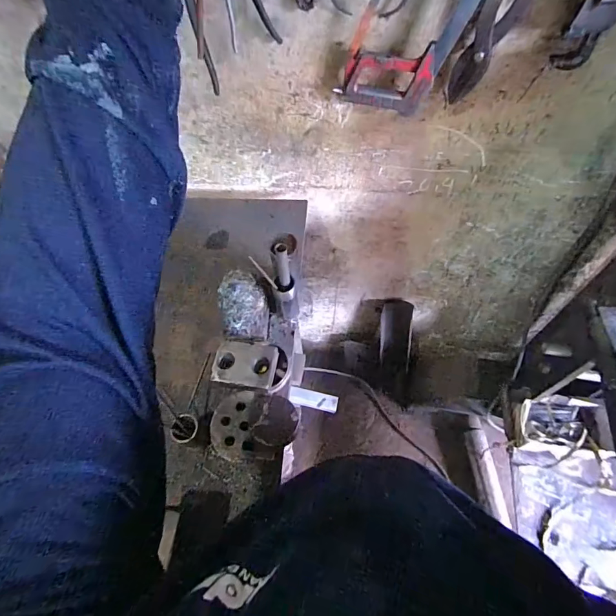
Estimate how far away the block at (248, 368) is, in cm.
65.6
